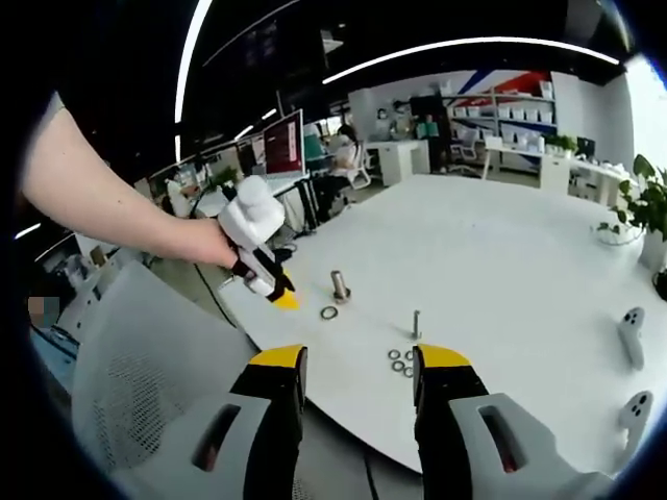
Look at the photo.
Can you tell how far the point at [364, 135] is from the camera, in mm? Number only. 5187
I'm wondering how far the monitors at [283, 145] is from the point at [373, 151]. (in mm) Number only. 3593
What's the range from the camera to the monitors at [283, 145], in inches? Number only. 30.9
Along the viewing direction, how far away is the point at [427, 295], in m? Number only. 0.388
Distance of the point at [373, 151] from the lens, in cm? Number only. 397.1
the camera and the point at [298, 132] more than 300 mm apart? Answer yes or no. yes
